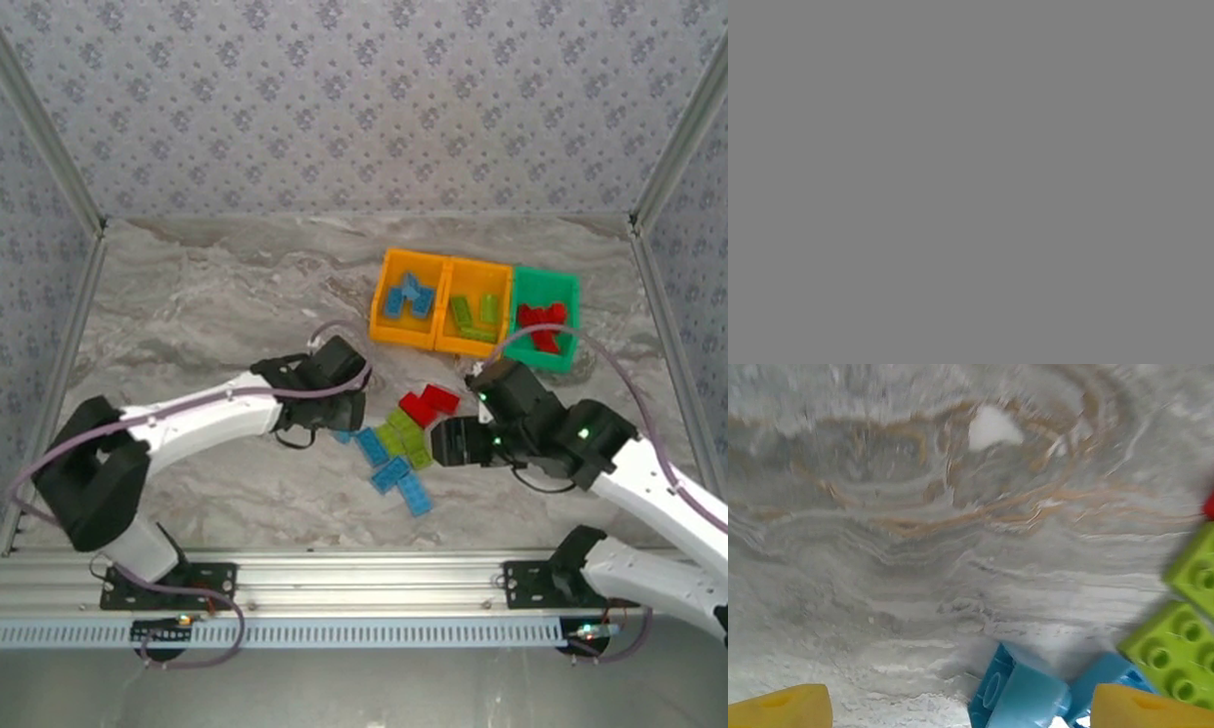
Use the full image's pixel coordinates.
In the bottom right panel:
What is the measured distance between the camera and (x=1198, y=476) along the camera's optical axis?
16.2cm

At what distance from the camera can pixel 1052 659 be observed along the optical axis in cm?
15.5

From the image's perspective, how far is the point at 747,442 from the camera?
14.6cm

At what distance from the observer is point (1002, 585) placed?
15.4 cm

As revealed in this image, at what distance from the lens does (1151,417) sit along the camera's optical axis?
0.526ft

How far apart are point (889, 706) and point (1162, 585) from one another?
122 mm

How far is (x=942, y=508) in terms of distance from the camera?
5.98 inches

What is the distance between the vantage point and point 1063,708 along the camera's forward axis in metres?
0.12

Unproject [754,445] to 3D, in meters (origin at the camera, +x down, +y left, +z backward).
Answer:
(-0.039, 0.084, -0.146)

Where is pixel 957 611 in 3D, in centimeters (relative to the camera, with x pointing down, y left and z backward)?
(2.6, 0.5, -15.2)

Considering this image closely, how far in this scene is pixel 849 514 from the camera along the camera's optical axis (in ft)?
0.49

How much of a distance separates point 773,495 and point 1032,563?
0.10 meters

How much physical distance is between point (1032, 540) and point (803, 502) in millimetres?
92

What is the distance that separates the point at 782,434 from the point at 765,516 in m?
0.03
